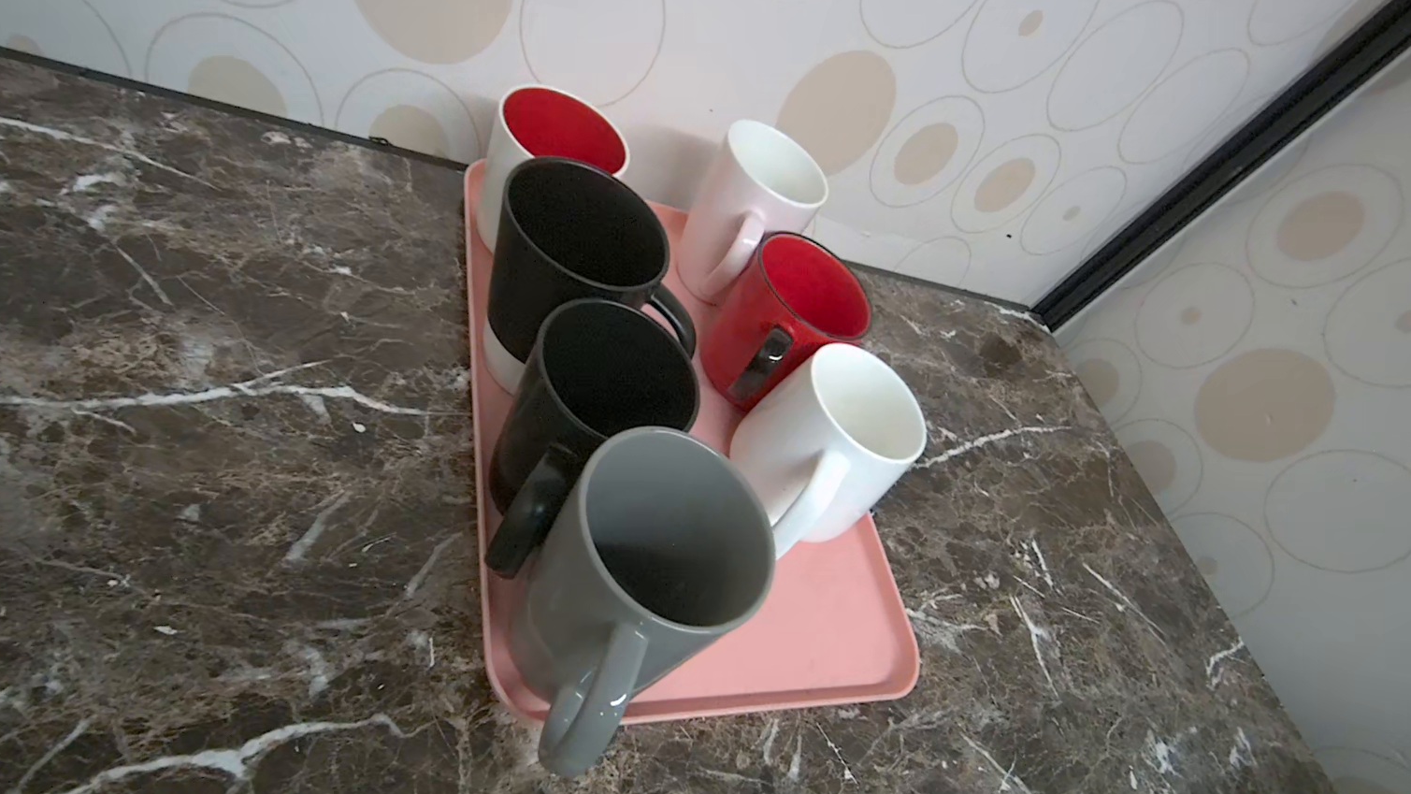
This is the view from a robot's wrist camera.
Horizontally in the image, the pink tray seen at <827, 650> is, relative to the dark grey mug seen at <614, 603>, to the right.
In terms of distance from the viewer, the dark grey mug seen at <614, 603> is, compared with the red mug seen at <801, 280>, closer.
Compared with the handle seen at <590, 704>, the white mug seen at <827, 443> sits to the right in the photo.
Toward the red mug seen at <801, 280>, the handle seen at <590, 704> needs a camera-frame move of 13.3 cm to the right, 19.9 cm up and 23.4 cm forward.
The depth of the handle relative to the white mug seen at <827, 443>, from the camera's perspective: closer.
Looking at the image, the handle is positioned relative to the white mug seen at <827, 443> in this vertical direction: down.
